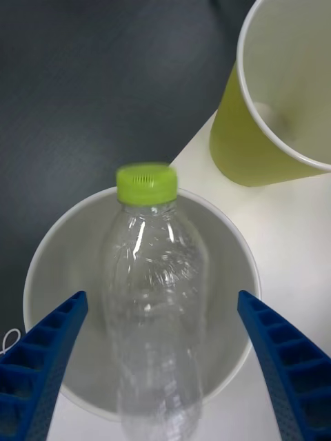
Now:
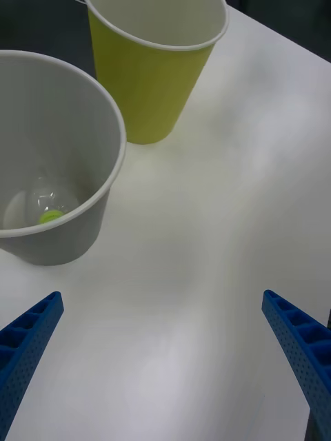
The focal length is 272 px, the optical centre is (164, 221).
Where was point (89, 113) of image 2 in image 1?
[216, 238]
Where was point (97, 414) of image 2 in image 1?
out of view
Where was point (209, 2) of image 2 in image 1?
out of view
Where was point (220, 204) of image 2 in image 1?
[317, 272]
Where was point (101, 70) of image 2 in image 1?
[229, 133]
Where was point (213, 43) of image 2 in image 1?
out of view
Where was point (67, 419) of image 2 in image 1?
out of view
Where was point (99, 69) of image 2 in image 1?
[226, 128]
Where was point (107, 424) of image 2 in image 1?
out of view
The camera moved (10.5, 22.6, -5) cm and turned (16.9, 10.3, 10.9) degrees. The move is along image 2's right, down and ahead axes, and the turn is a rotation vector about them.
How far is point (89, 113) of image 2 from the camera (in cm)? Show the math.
In image 1: (216, 238)
Lens distortion: small
With the camera's turn undone = (216, 238) rotated by (-16.9, -10.3, -10.9) degrees = (178, 315)
Parallax in y = 315 - 113 = 202 px
Pixels from centre = 315 - 221 = 94 px
Depth = (focal length * move down - pixels from centre * move ahead) / parallax = (272 * 22.6 - 94 * (-5)) / 202 = (6147.2 - (-470)) / 202 = 6617.2 / 202 = 32.8 cm
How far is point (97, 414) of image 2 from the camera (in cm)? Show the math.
In image 1: out of view, so can't triangulate
Depth ~ 36.8 cm
